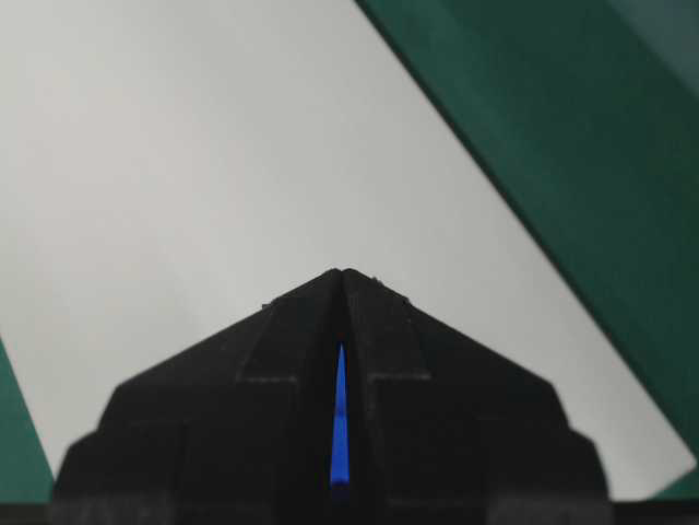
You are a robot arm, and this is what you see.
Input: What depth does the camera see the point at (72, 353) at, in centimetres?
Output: 31.7 centimetres
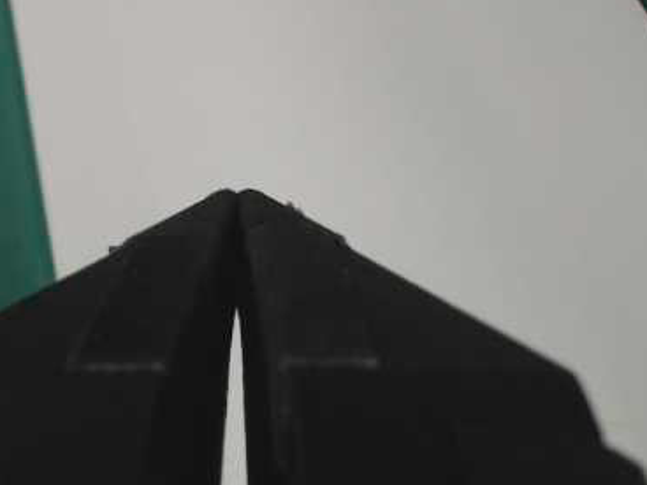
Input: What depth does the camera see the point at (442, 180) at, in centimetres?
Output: 35.8 centimetres
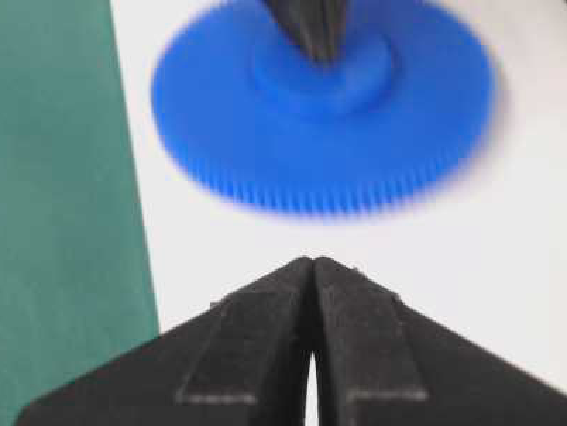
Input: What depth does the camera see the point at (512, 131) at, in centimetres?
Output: 38.8 centimetres
